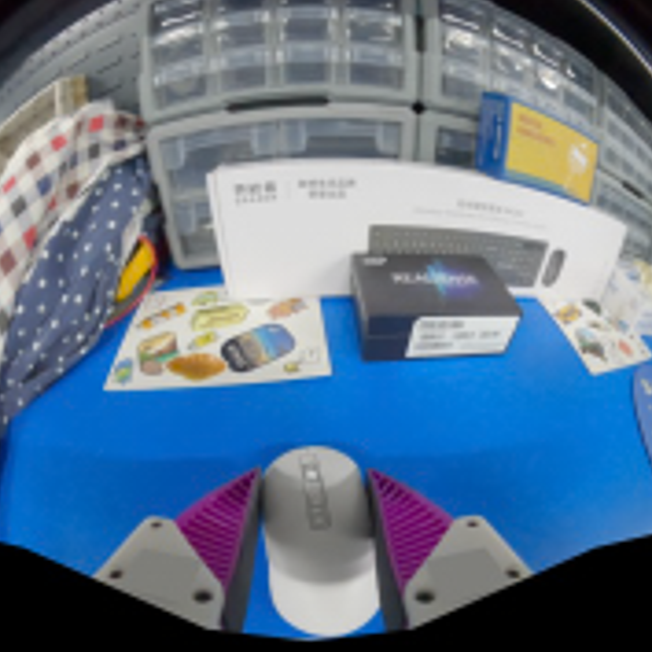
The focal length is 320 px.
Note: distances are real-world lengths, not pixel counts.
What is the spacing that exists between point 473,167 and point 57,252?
17.23 inches

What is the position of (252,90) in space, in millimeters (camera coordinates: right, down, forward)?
(-68, -234, 246)

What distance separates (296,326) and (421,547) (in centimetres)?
23.8

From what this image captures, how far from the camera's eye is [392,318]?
0.786 feet

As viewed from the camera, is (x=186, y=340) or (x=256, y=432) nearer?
(x=256, y=432)

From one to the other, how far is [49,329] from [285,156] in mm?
289

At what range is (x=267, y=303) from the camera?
12.89 inches

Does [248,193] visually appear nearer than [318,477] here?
No

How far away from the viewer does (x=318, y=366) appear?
26.6 cm

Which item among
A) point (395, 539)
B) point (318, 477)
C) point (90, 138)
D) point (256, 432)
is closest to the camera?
point (395, 539)

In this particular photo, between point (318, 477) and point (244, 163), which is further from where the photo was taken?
point (244, 163)

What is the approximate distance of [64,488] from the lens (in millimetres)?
162

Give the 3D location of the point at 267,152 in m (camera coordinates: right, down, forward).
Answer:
(-0.057, -0.177, 0.289)

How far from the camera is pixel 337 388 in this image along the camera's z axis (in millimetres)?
248

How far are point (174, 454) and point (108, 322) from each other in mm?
194

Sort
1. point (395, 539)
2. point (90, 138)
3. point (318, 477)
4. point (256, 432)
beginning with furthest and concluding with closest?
point (90, 138) > point (256, 432) > point (318, 477) > point (395, 539)

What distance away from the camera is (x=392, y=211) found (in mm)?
278

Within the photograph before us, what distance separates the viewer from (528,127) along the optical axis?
211mm

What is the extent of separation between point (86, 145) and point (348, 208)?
32.0 cm

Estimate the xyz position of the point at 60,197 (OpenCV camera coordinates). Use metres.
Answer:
(-0.290, -0.153, 0.241)

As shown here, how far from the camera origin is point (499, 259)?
0.31 metres

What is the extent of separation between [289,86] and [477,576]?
0.36 m

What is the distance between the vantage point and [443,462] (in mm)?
199
